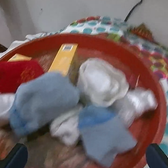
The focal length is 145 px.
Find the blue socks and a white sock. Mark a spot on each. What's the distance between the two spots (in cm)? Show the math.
Blue socks: pixel (45, 101), depth ≈ 16.7 cm
White sock: pixel (104, 83), depth ≈ 16.4 cm
Offset in the image plane ≈ 7.2 cm
Depth offset = 16.7 − 16.4 = 0.3 cm
Distance = √(offset in the image plane² + depth offset²) = √(7.2² + 0.3²) = 7.2 cm
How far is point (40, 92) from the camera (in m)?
0.165
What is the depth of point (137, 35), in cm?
36.2
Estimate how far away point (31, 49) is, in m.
0.298
